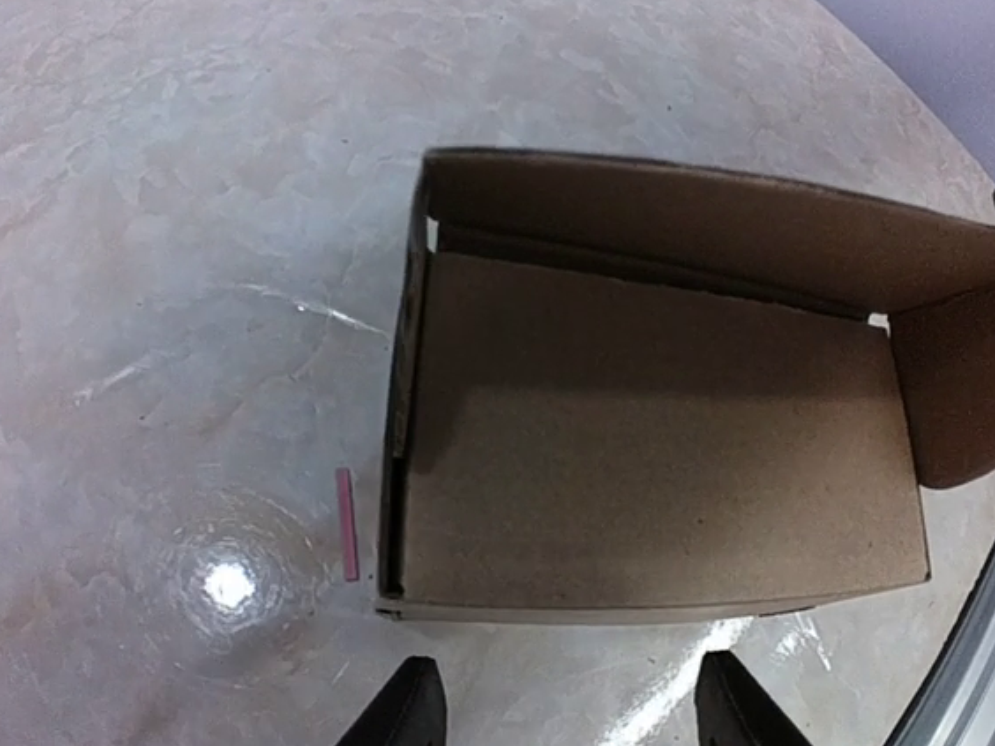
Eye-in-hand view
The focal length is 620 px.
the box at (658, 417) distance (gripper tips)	4.8 cm
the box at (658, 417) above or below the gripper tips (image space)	above
